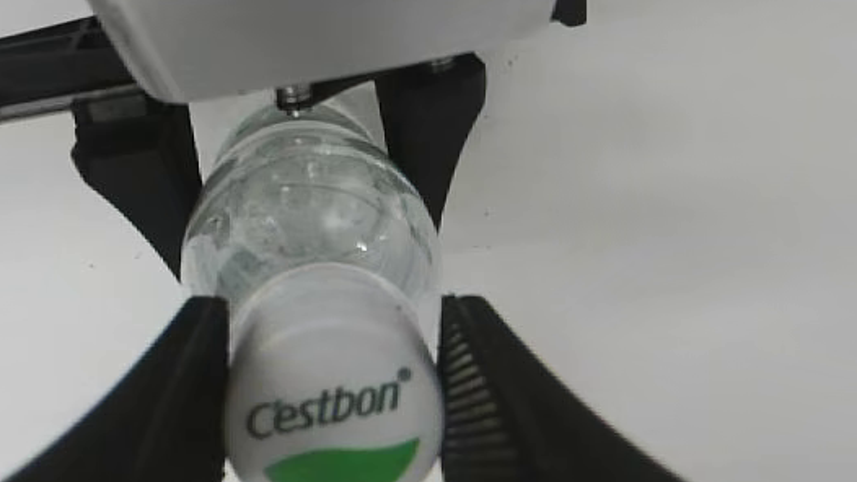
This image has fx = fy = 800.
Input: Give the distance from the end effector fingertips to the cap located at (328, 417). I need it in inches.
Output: 0.8 in
